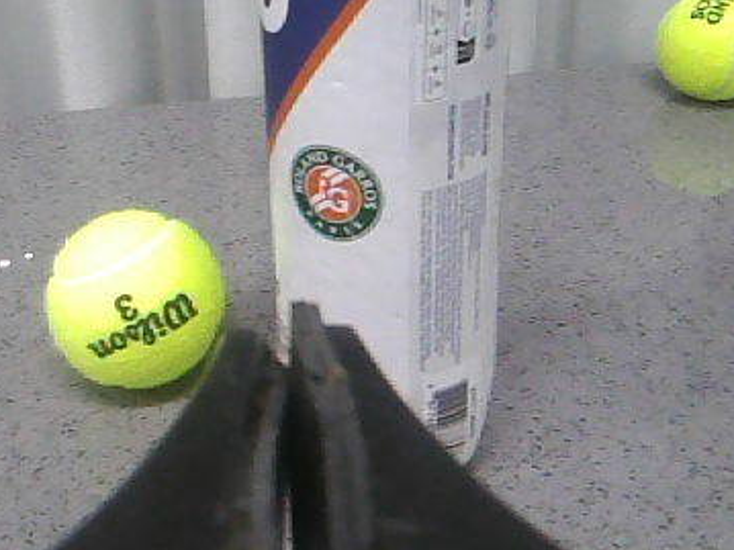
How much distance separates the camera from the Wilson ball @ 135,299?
35.4 cm
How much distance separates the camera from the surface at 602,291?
44.7 cm
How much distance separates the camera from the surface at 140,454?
36.0 cm
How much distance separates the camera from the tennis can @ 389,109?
26.6 cm
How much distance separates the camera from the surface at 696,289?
44.9 cm
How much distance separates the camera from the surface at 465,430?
33.8 cm
